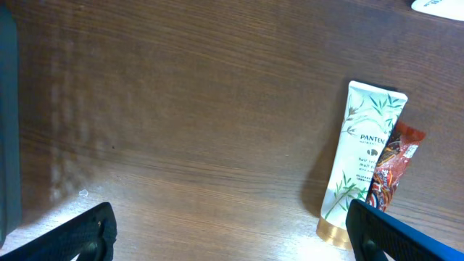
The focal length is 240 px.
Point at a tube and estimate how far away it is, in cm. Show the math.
Position in the image: (374, 104)
Opposite edges: (338, 245), (379, 87)
Apparent size = √((379 - 338)² + (245 - 87)²) = 163 px
True size ≈ 21.2 cm
Depth = focal length × true size / apparent size = 240 × 21.2 / 163 = 31.2 cm
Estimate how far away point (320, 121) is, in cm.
32.2
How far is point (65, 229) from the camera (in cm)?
7.1
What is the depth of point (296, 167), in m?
0.335
